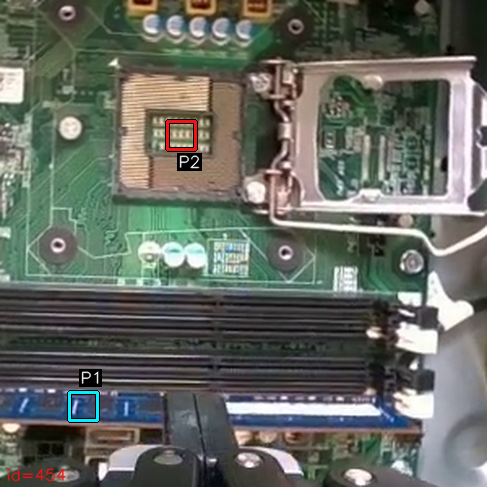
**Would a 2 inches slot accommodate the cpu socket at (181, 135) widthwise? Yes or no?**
yes

